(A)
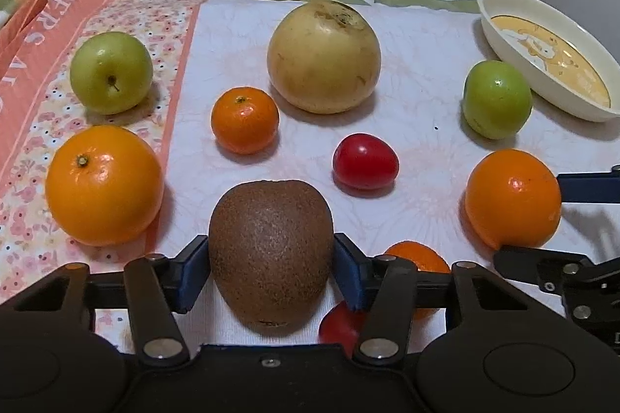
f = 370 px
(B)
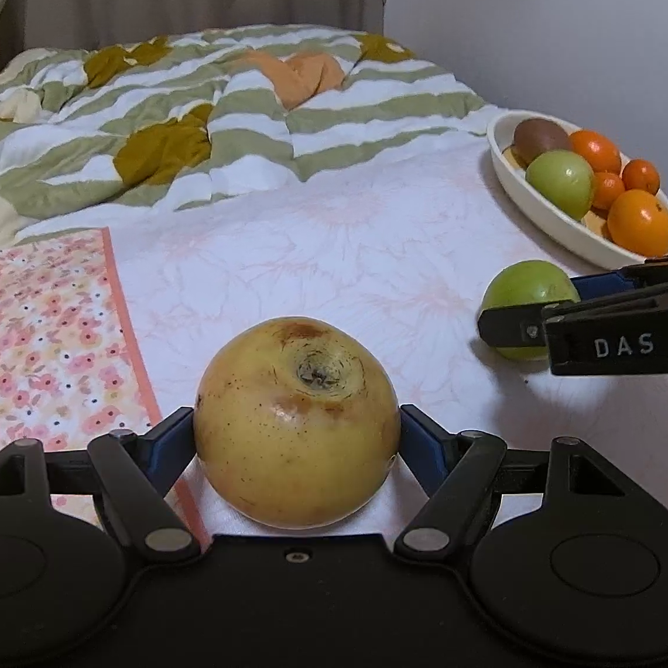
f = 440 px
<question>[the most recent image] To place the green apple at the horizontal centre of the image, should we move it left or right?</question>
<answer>Left.</answer>
